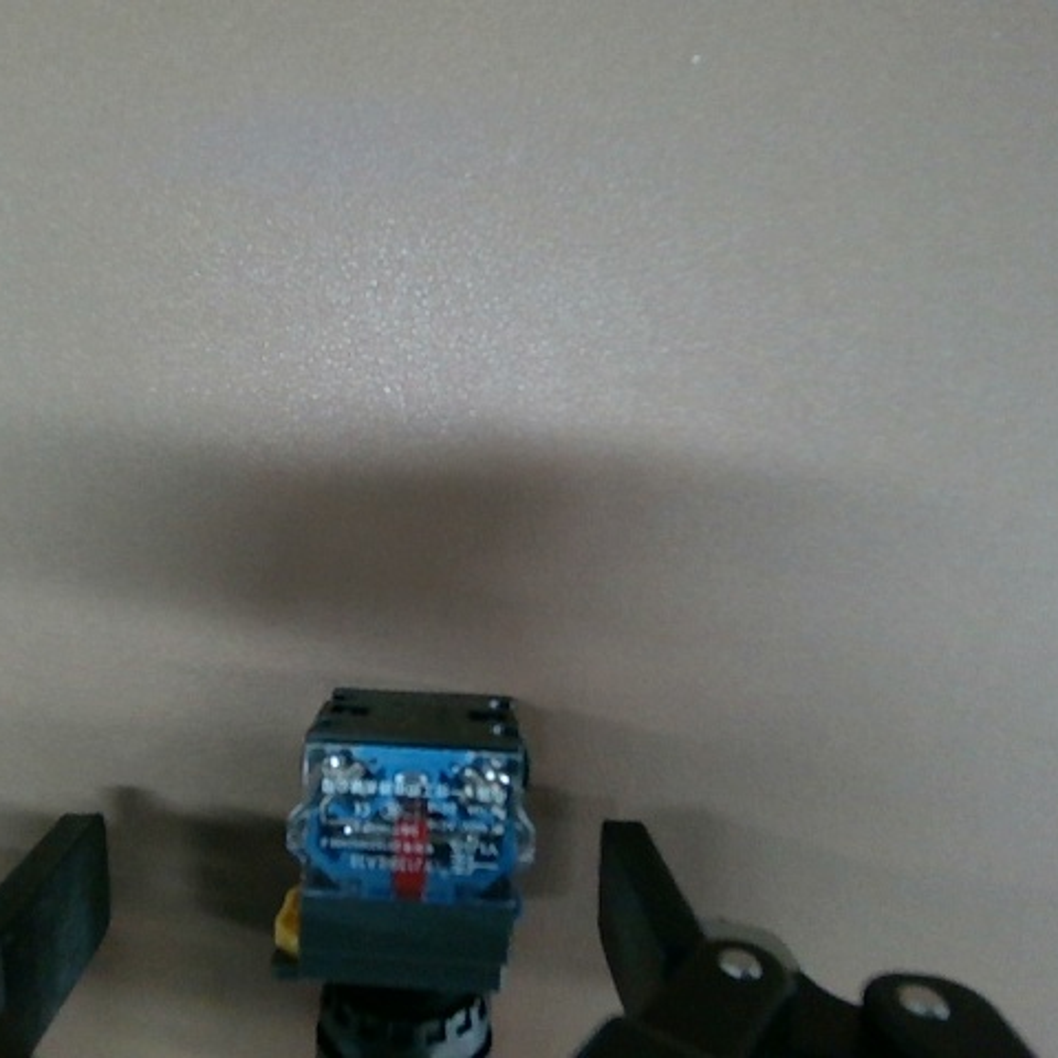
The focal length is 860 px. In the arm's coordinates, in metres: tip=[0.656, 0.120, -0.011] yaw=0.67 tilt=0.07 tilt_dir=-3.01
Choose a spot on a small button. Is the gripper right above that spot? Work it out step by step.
Small button: at (408, 847)
Where the gripper would land: (361, 842)
Error right in the image ~ 0.012 m
Error up in the image ~ 0.016 m
Image right, in the arm's axes = (cos(yaw), sin(yaw)) = (cos(0.67), sin(0.67)) = (0.784, 0.621)
Image up, in the arm's axes = (-sin(yaw), cos(yaw)) = (-0.621, 0.784)
Move = error right * image right + error up * image up = 0.012 * (0.784, 0.621) + 0.016 * (-0.621, 0.784) = (-0.001, 0.020) m
Target = tip + move = (0.656, 0.120) + (-0.001, 0.020) = (0.655, 0.140) m
Distance to move = sqrt((-0.001)**2 + 0.020**2) = 0.02002 m
Lined up (within 0.02 m)? 0.02002 >= 0.02, so no
